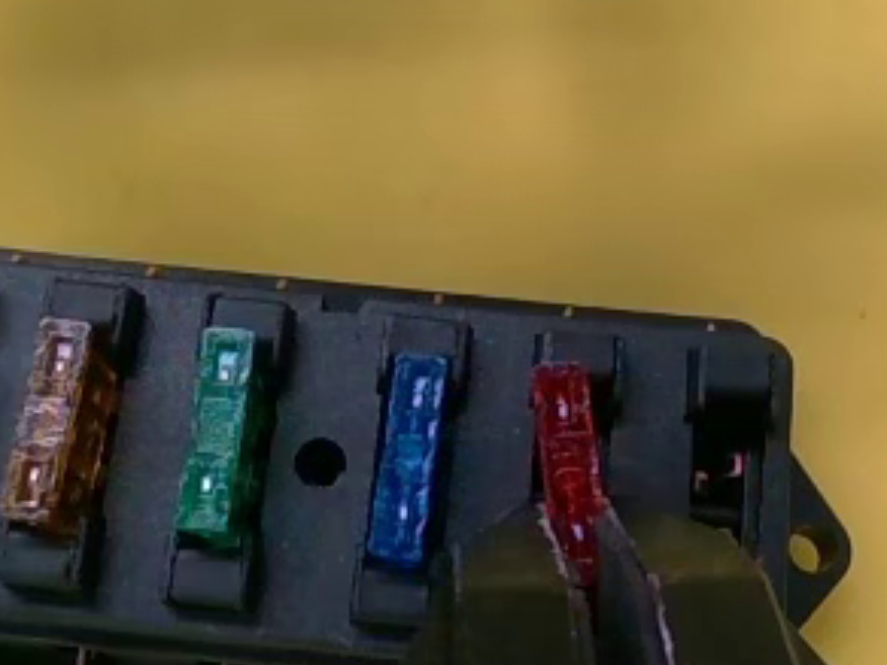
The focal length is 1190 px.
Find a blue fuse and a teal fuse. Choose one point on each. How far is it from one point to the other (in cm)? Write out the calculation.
Blue fuse: at (420, 378), depth ≈ 11.1 cm
Teal fuse: at (232, 396), depth ≈ 11.1 cm
Gap in the image plane ≈ 1.8 cm
Depth gap = 11.1 - 11.1 = 0.0 cm
Straight-line distance = √(gap in the image plane² + depth gap²) = √(1.8² + 0.0²) = 1.8 cm
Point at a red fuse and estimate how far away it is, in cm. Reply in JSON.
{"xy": [563, 393], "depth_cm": 10.9}
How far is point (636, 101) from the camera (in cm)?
15.1
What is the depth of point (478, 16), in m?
0.155
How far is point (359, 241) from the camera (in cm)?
14.4
